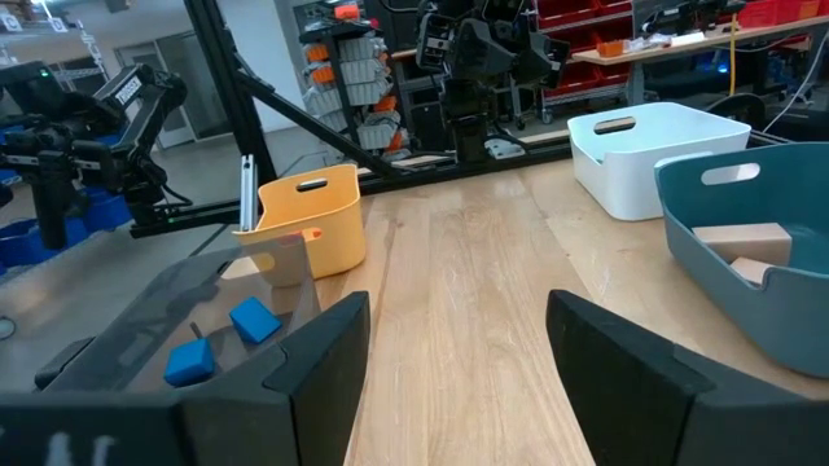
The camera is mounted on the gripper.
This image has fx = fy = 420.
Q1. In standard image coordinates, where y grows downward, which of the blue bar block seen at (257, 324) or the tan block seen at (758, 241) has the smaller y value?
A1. the tan block

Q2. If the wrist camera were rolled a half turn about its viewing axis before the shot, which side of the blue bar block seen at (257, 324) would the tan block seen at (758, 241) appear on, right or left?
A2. left

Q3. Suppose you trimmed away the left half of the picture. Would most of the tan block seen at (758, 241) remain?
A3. yes

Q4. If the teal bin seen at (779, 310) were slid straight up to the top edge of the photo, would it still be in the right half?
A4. yes

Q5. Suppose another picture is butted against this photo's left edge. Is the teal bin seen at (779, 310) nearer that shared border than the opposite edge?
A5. no

